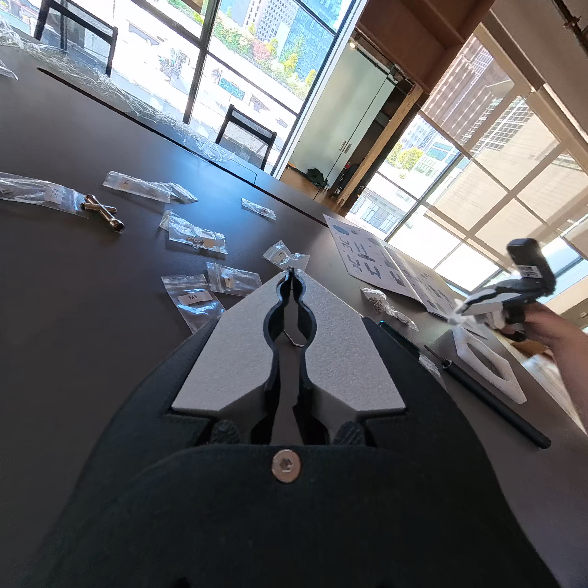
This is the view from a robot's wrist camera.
please estimate depth for point (486,221)
[centimeters] Roughly 404.9 cm.
Which is further off, point (130,143) or point (206,254)? Point (130,143).
Checking: how far is point (154,247) from my camera right now, in centimeters? Roughly 23.1 cm.
